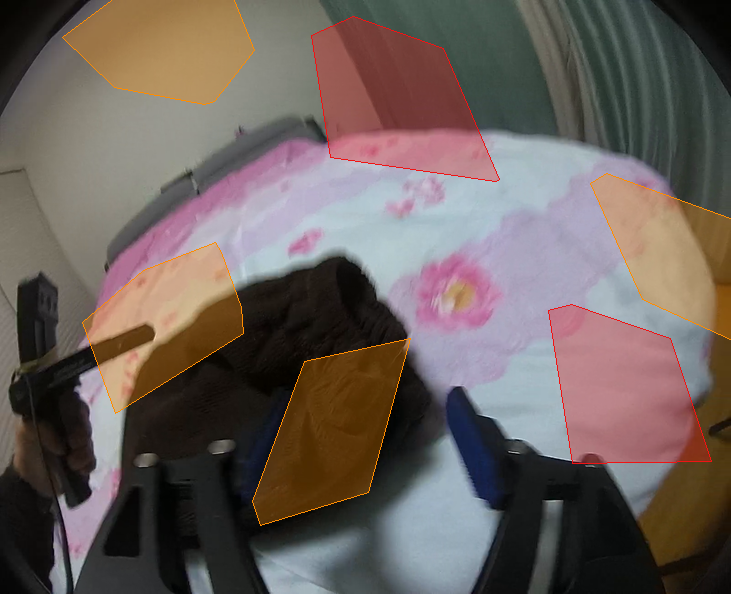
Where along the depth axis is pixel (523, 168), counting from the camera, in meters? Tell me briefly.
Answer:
Depth: 0.322 m.
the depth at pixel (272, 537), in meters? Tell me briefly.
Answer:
About 0.131 m.
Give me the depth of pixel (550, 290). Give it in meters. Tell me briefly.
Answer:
It's roughly 0.198 m from the lens.
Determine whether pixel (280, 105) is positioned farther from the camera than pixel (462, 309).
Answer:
yes
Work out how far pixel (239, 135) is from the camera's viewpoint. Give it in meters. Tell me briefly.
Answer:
Looks like 1.641 m.
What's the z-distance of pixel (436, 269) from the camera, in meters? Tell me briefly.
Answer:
Looks like 0.258 m.
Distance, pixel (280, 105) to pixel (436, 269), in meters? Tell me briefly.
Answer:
Roughly 2.229 m in a straight line.
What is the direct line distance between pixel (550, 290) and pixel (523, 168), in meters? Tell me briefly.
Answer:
roughly 0.237 m
